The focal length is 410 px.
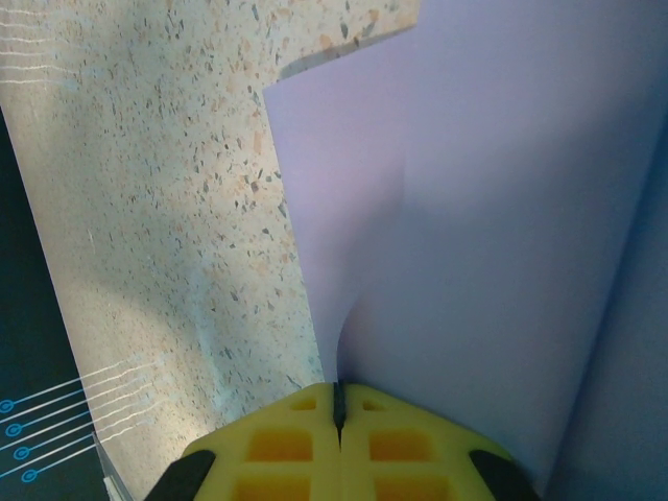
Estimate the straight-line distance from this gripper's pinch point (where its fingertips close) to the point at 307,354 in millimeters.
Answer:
18

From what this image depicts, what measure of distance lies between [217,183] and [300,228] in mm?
40

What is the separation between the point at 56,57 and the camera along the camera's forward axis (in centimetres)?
23.0

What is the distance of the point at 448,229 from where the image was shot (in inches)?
2.57

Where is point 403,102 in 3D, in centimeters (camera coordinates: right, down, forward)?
(1.1, -2.4, 6.5)

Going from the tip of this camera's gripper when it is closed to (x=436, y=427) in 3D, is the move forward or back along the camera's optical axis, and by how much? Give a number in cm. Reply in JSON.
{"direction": "back", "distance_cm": 2.3}

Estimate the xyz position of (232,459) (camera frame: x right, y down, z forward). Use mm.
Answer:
(-15, 31, 61)

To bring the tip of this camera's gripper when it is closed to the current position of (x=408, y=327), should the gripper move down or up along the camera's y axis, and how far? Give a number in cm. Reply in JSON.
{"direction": "up", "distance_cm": 2.1}

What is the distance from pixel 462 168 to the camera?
0.061 meters

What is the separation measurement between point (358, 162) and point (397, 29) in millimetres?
22

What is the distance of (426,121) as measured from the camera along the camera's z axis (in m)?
0.063

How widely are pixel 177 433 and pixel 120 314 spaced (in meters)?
0.088

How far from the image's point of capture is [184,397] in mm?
200

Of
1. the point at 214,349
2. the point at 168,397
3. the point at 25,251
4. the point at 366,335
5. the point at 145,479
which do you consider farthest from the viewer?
the point at 25,251

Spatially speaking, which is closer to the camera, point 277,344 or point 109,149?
point 277,344

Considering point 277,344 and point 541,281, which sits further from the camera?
point 277,344

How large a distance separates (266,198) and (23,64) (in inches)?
13.31

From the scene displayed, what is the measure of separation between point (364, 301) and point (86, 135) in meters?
0.214

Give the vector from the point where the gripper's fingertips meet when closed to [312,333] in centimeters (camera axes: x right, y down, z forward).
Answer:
(-0.7, -1.5, 0.8)

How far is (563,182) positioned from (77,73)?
0.779 feet

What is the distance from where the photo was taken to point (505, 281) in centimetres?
6.1

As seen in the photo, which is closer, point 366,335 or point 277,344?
point 366,335

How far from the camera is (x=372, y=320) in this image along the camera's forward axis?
84 mm

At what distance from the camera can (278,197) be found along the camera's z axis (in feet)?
0.322

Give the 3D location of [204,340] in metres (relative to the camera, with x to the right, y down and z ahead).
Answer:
(-0.051, 0.034, 0.160)

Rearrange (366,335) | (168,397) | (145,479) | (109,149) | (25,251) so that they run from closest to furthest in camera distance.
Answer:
(366,335) < (109,149) < (168,397) < (145,479) < (25,251)

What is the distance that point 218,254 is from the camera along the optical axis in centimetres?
13.1
